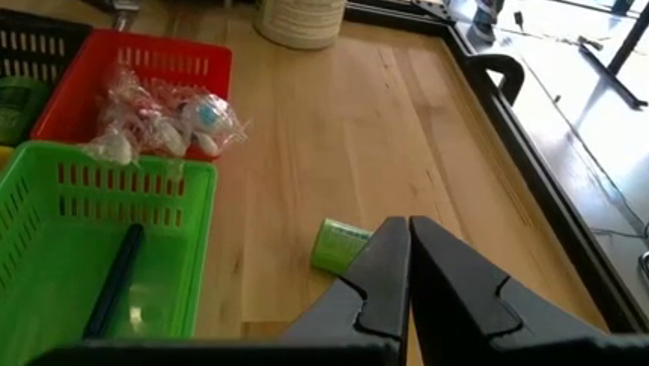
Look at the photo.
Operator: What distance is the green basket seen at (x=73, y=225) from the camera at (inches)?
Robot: roughly 12.8 in
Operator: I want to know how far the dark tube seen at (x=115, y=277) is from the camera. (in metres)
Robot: roughly 0.296 m
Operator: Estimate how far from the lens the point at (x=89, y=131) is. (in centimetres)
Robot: roughly 37.8 cm
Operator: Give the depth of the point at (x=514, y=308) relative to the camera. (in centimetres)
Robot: roughly 6.4 cm
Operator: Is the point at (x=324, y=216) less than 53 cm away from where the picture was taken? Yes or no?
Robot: yes
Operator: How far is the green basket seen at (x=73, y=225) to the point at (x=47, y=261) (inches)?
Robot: roughly 1.1 in
